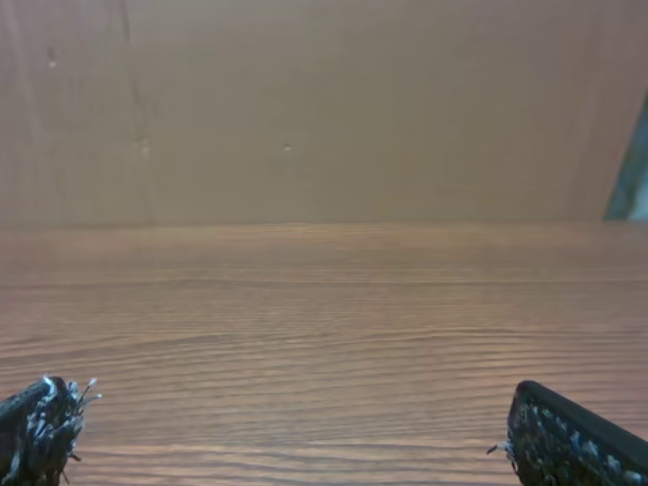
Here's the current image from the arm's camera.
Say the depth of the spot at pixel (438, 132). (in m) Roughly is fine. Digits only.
0.60
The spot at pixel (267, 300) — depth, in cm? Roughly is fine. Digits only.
46
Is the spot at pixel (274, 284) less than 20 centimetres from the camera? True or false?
false
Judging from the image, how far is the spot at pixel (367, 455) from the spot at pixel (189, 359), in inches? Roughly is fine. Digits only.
7
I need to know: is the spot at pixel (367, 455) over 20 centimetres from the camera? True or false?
true
